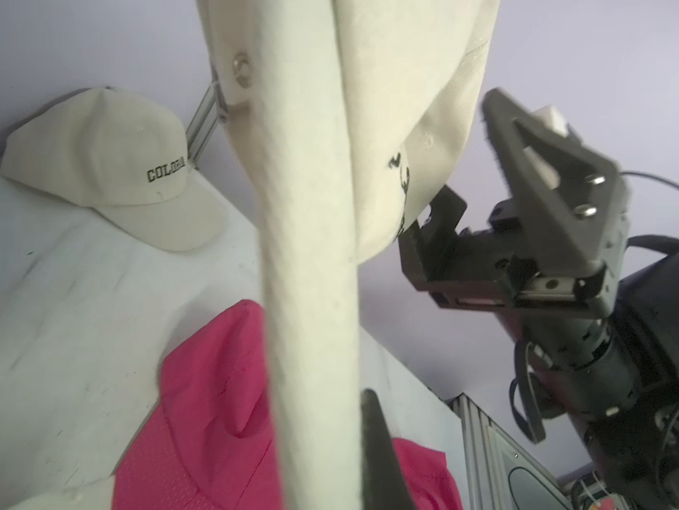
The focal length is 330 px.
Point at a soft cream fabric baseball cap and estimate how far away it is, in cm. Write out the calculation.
Location: (103, 151)
Endpoints: (101, 213), (153, 102)
Size in pixels = √((153 − 101)² + (213 − 102)²) = 123 px
Actual size ≈ 15.1 cm
Depth = focal length × actual size / size in pixels = 330 × 15.1 / 123 = 40.5 cm
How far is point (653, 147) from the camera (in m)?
0.488
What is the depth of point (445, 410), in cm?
60.8
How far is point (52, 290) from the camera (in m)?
0.308
